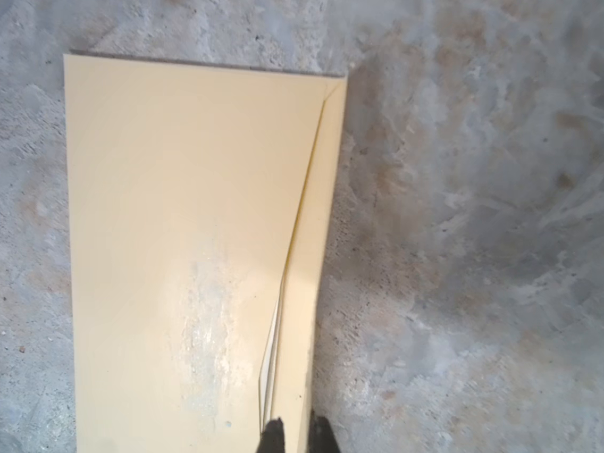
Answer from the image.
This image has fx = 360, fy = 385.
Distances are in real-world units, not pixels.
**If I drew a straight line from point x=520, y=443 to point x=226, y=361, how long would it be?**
0.118 meters or so.

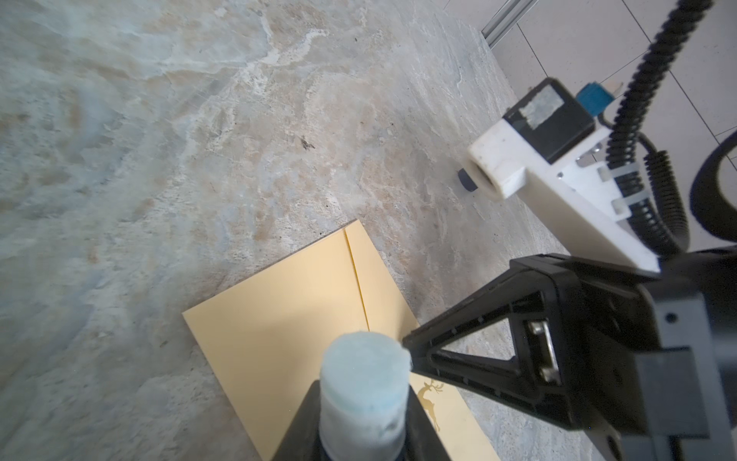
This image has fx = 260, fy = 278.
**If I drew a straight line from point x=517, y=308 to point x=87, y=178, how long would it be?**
0.196 meters or so.

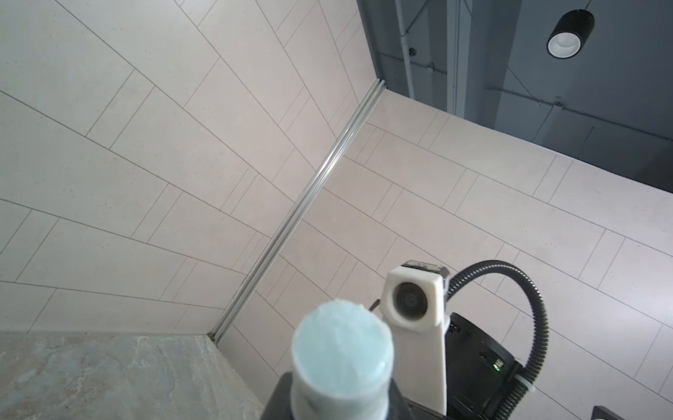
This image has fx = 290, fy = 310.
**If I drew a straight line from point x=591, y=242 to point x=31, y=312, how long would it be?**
1.159 meters or so.

